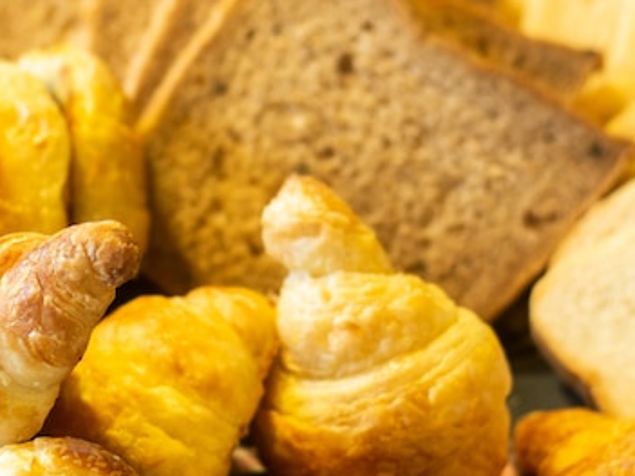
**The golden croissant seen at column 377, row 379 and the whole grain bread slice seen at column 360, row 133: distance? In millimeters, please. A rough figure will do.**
119 mm

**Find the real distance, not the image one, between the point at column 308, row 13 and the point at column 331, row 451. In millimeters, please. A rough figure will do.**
148 mm

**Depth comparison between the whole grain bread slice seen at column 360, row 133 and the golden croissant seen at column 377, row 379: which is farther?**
The whole grain bread slice

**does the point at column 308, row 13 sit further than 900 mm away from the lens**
No

